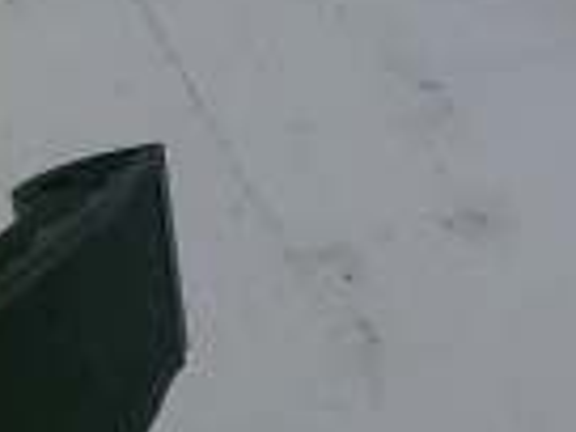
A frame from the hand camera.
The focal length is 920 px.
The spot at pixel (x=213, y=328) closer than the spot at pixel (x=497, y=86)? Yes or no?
Yes
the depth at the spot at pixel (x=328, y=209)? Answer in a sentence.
Its depth is about 0.217 m.
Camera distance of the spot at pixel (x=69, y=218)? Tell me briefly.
Somewhere near 0.079 m.
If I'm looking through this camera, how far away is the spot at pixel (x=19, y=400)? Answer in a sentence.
The spot at pixel (x=19, y=400) sits about 0.071 m away.
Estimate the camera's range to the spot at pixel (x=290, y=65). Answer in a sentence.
The depth is 0.259 m.
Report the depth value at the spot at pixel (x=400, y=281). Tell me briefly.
Close to 0.201 m.
